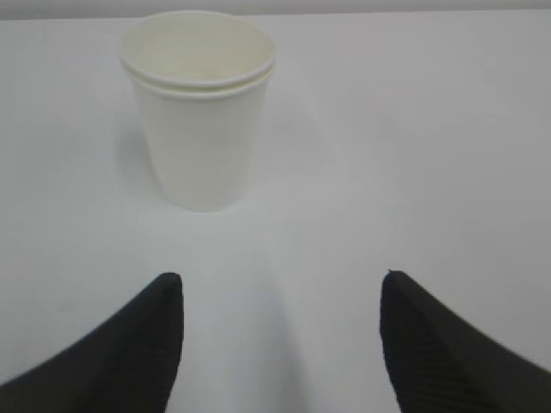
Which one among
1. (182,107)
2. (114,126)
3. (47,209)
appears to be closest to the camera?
(182,107)

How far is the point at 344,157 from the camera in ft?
0.957

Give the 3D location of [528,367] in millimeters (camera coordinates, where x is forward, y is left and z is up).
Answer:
(73, -43, -30)

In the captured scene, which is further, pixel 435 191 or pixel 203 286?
pixel 435 191

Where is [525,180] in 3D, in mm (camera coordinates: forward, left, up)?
(293, -171, 8)

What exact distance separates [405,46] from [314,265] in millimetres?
301

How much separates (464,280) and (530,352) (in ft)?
0.141

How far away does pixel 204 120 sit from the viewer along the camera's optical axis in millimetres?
194

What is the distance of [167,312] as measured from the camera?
0.104m

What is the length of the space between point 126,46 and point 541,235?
0.253m

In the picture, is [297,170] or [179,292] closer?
[179,292]

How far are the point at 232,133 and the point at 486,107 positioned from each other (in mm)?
257

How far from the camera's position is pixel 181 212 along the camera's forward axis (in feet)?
0.790

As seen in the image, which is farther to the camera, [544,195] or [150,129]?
[544,195]

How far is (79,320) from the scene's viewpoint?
0.619 ft

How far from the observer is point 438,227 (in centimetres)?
25.2

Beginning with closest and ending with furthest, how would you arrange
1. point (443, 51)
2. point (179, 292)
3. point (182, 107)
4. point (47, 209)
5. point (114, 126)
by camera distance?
1. point (179, 292)
2. point (182, 107)
3. point (47, 209)
4. point (114, 126)
5. point (443, 51)

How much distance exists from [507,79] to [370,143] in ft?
0.625

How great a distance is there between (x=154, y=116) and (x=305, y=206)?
10.3 centimetres

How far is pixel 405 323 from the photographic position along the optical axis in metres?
0.101

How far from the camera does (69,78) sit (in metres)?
0.327

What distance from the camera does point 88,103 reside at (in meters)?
0.306

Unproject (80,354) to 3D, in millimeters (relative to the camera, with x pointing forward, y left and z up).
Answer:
(77, 35, -29)
